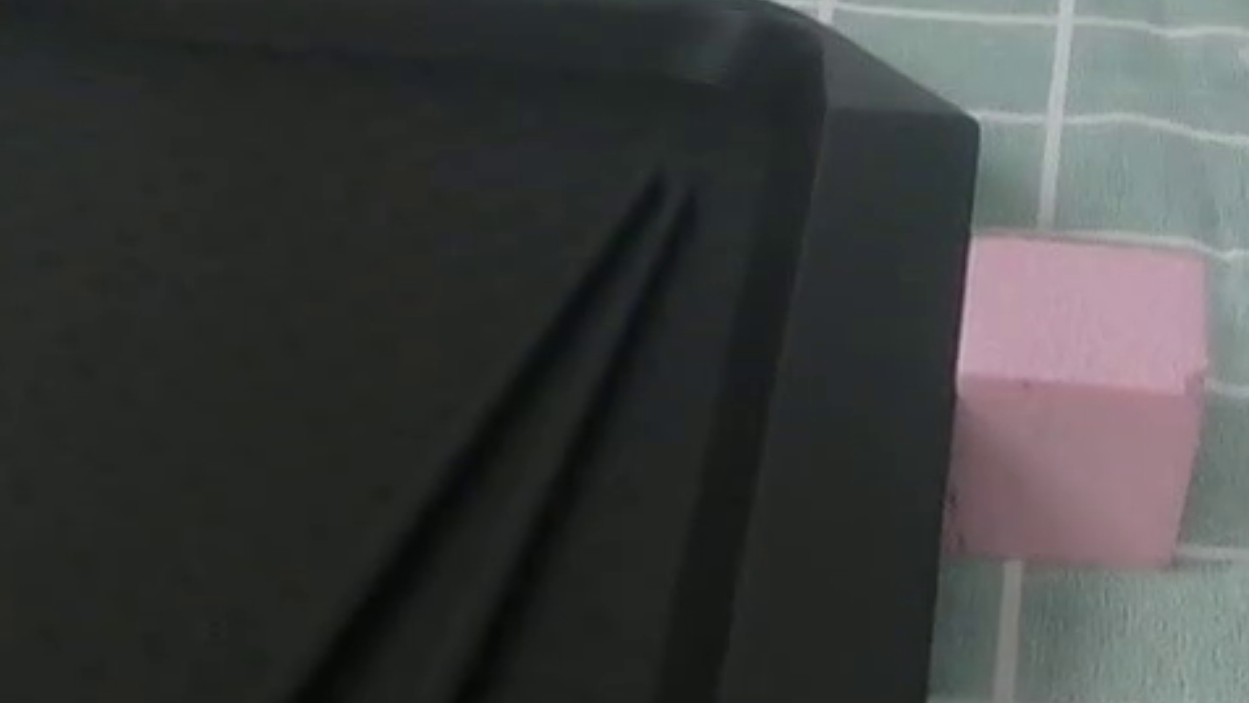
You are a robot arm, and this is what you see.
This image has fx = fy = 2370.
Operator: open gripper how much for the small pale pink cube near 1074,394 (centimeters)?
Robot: Roughly 3.2 centimeters.
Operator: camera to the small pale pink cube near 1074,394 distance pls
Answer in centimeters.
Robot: I'd say 31.3 centimeters.
